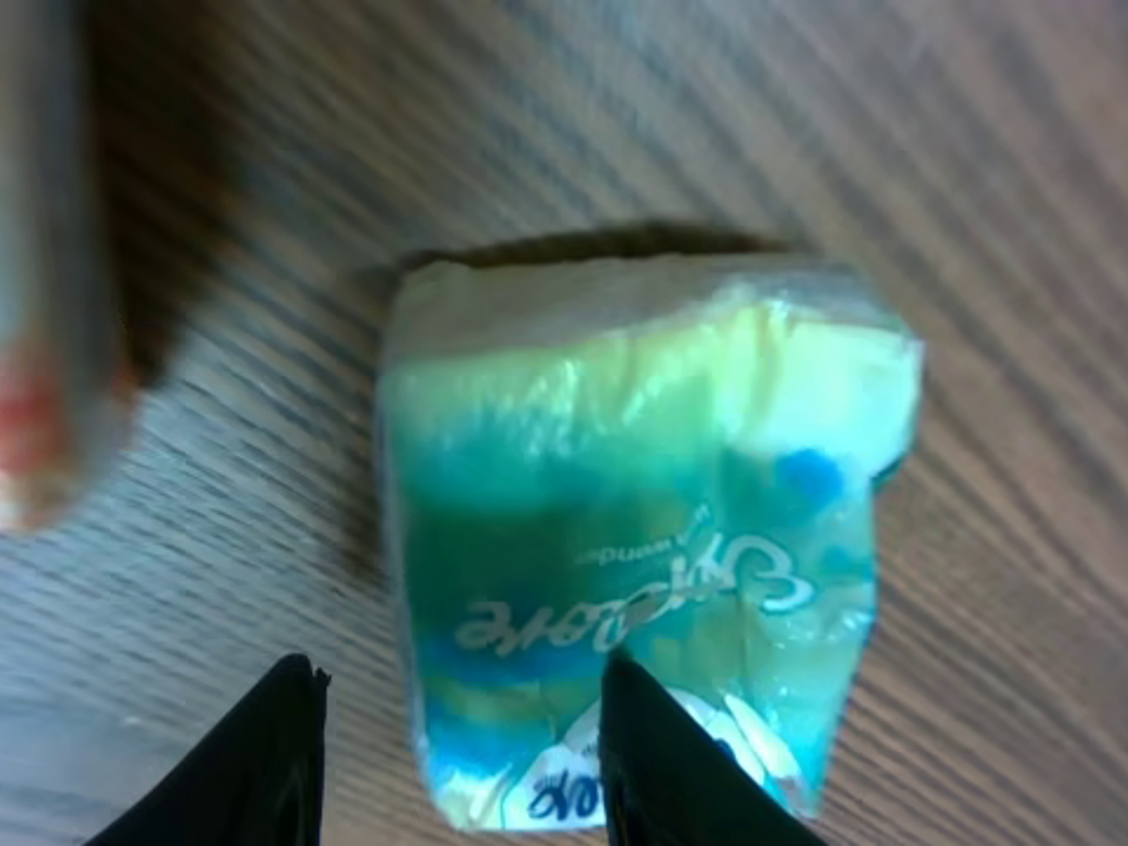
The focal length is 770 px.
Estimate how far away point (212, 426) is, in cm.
9.4
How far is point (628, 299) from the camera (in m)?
0.079
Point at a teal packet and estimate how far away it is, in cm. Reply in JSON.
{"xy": [645, 412], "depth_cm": 7.7}
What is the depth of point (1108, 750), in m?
0.144
